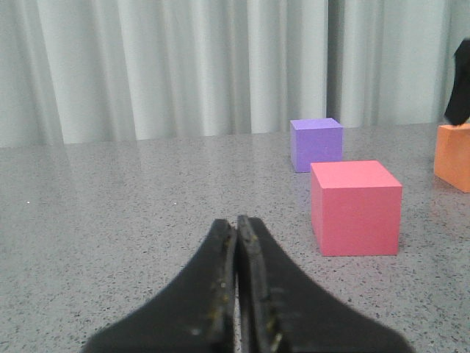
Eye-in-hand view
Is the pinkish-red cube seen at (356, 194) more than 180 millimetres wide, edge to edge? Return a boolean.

false

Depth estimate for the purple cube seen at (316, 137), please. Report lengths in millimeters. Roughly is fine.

470 millimetres

